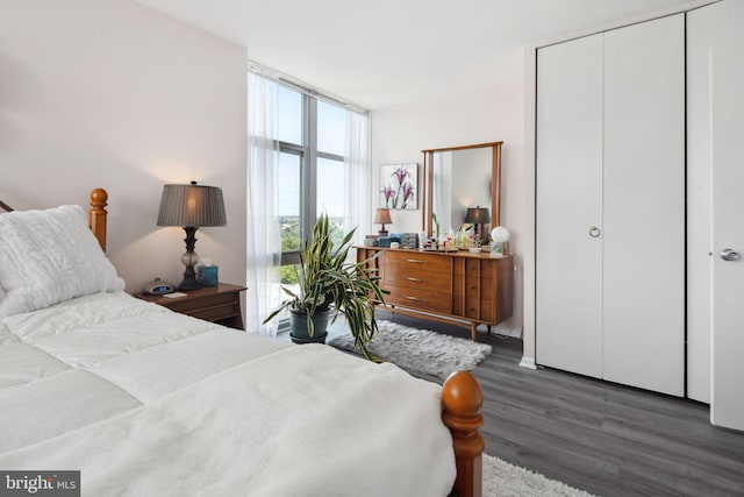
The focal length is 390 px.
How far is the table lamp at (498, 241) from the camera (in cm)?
367.3
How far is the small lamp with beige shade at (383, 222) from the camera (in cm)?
449.6
